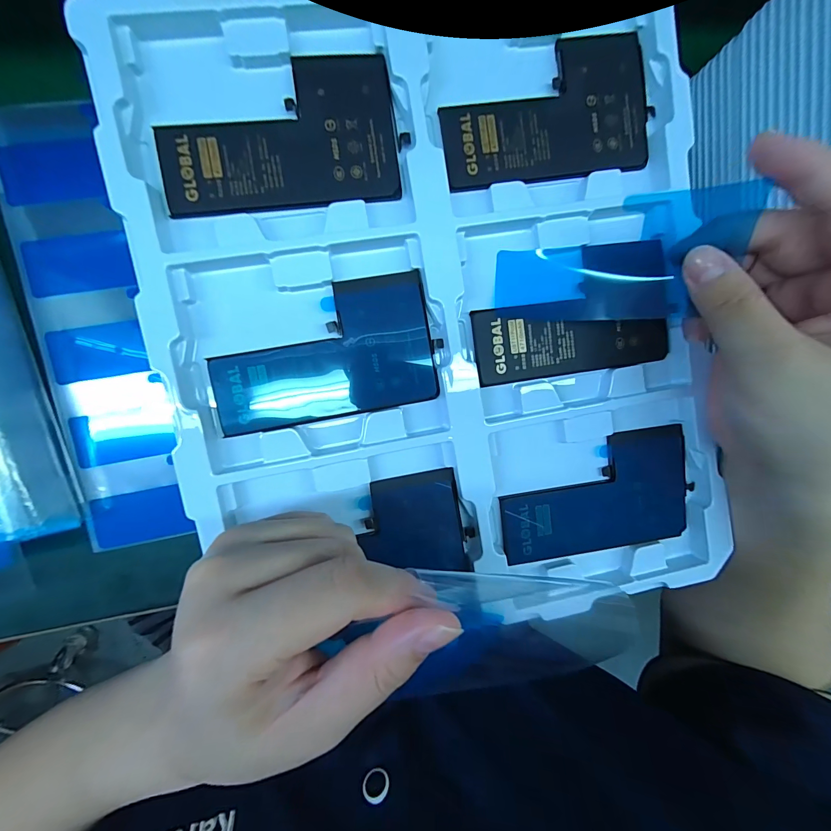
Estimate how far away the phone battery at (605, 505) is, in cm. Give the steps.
Opposite edges: (500, 510), (685, 478)
Actual span: about 10.6 cm
Span in pixels = sqrt((685 - 500)^2 + (510 - 478)^2) = 188 px
Focal length: about 360 px
Depth = focal length * actual span / span in pixels = 360 * 10.6 / 188 = 20.3 cm
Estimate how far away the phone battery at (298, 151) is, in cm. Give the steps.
Opposite edges: (155, 146), (395, 124)
Actual span: about 11.3 cm
Span in pixels = sqrt((395 - 155)^2 + (146 - 124)^2) = 241 px
Depth = focal length * actual span / span in pixels = 360 * 11.3 / 241 = 16.9 cm
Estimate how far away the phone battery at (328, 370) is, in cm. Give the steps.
Opposite edges: (208, 375), (429, 334)
Actual span: about 11.3 cm
Span in pixels = sqrt((429 - 208)^2 + (375 - 334)^2) = 225 px
Depth = focal length * actual span / span in pixels = 360 * 11.3 / 225 = 18.1 cm
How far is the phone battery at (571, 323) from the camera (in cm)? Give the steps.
Opposite edges: (471, 322), (667, 296)
Actual span: about 10.6 cm
Span in pixels = sqrt((667 - 471)^2 + (322 - 296)^2) = 198 px
Depth = focal length * actual span / span in pixels = 360 * 10.6 / 198 = 19.3 cm
